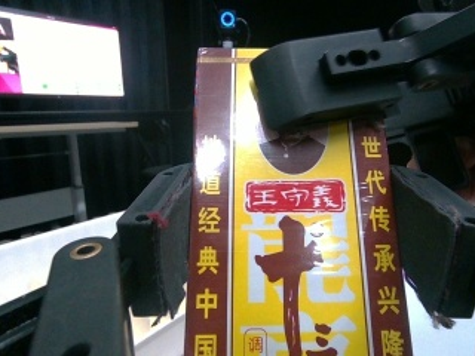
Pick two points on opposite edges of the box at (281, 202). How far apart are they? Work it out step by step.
Actual size ≈ 5.2 cm
Edge pixels: (192, 202), (391, 202)
Size in the image = 391 − 192 = 199 px
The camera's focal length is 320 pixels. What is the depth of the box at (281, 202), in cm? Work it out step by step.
Distance from the camera = focal length × actual size ÷ size in the image = 320 × 5.2 ÷ 199 = 8.4 cm
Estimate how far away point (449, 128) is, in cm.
14.2
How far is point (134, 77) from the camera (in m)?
1.927
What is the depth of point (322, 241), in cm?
8.1
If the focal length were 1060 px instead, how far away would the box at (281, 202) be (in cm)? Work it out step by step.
Distance from the camera = focal length × actual size ÷ size in the image = 1060 × 5.2 ÷ 199 = 27.7 cm
